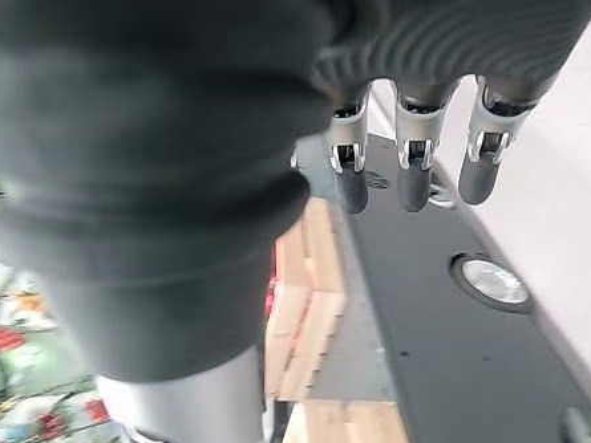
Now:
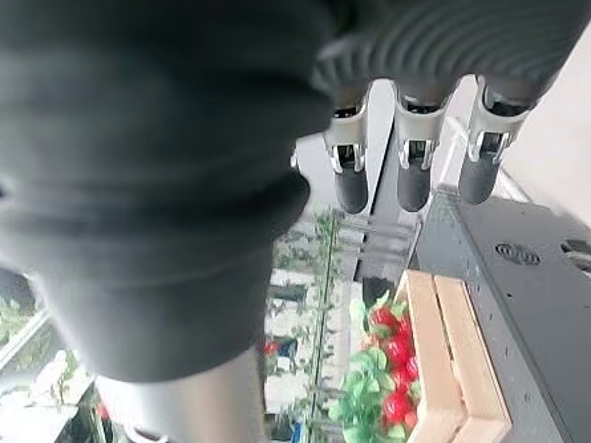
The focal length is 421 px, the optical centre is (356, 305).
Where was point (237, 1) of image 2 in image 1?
on the gripper
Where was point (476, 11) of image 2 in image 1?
on the gripper
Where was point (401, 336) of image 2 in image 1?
hidden
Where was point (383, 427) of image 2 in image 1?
hidden
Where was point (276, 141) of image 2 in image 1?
on the gripper
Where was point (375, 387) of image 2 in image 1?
hidden
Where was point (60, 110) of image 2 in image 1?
on the gripper
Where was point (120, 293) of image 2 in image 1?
on the gripper
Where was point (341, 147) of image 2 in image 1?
on the gripper
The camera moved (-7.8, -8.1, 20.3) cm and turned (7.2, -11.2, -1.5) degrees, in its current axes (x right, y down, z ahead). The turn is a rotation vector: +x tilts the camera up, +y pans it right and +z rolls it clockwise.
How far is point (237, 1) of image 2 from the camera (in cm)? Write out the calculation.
Same point in image 1: it moves with the camera, so can't triangulate
Depth ≈ 4.6 cm
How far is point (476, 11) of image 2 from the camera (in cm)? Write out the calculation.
Same point in image 1: it moves with the camera, so can't triangulate
Depth ≈ 8.0 cm
